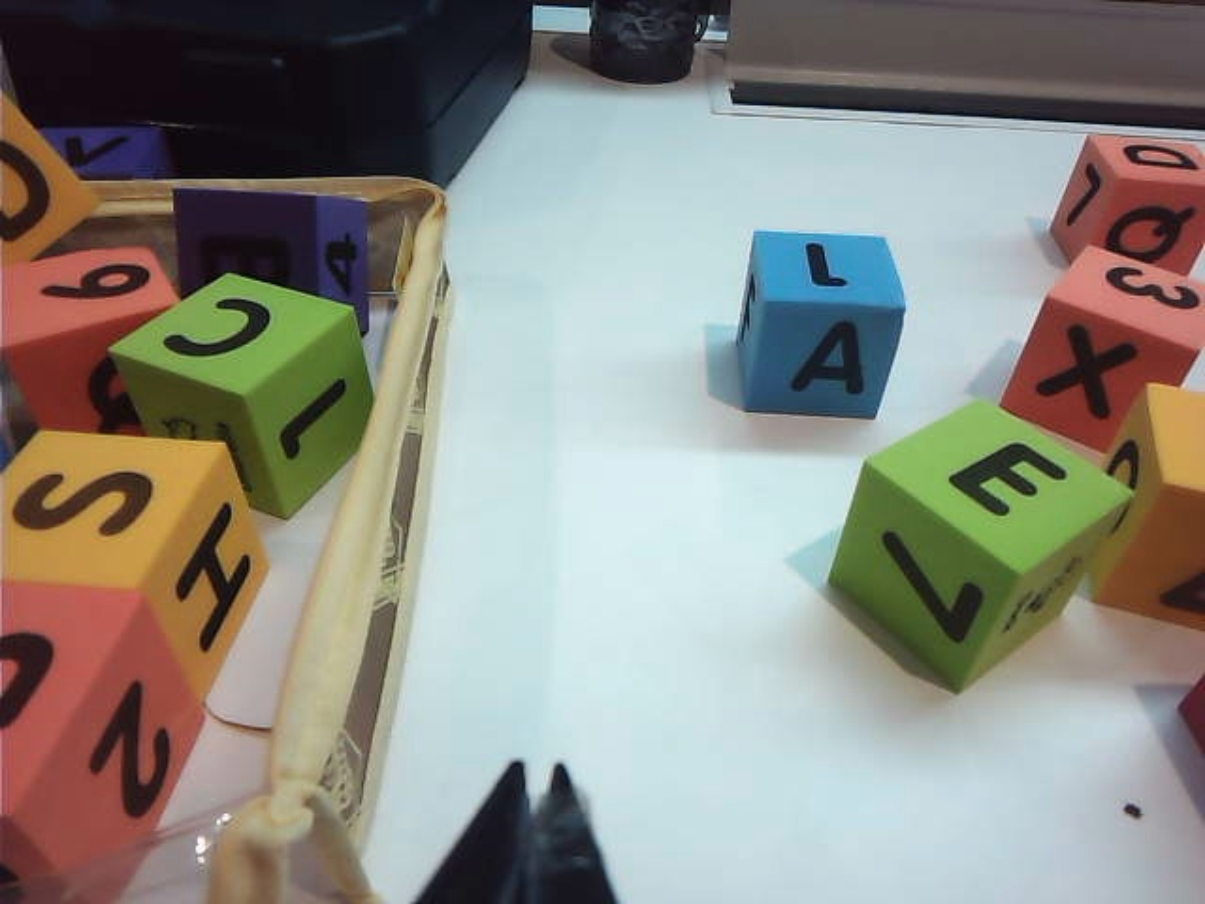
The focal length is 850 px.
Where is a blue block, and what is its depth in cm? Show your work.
Position in the image: (821, 315)
Edges: (815, 413), (826, 234)
Size in pixels = √((826 − 815)² + (413 − 234)²) = 179 px
Physical size ≈ 6.8 cm
Distance = focal length × physical size / size in pixels = 850 × 6.8 / 179 = 32.3 cm
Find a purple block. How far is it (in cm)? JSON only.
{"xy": [294, 240], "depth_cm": 29.7}
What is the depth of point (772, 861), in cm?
19.9
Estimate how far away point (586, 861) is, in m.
0.080
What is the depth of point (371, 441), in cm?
23.1
